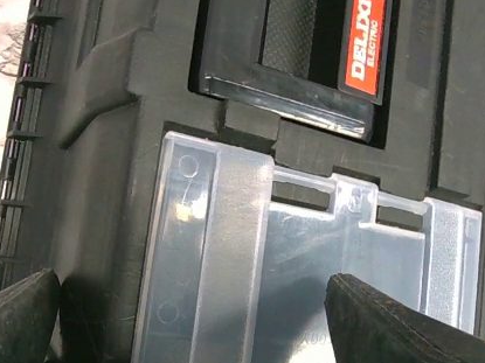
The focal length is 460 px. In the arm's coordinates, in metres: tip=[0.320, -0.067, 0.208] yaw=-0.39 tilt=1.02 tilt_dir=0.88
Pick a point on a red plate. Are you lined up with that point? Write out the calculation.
Red plate: at (369, 12)
Going straight down, the gripper lands at: (194, 284)
Offset right in the picture ≈ 0.061 m
Offset up in the picture ≈ 0.099 m
Picture right, in the arm's axes = (cos(yaw), sin(yaw)) = (cos(-0.39), sin(-0.39)) = (0.925, -0.380)
Picture up, in the arm's axes = (-sin(yaw), cos(yaw)) = (0.380, 0.925)
Move = offset right × picture right + offset up × picture up = 0.061 × (0.925, -0.380) + 0.099 × (0.380, 0.925) = (0.094, 0.068) m
Target = tip + move = (0.320, -0.067) + (0.094, 0.068) = (0.414, 0.001) m
Distance to move = √(0.094² + 0.068²) = 0.116 m
Lined up (within 0.02 m)? 0.116 ≥ 0.02, so no
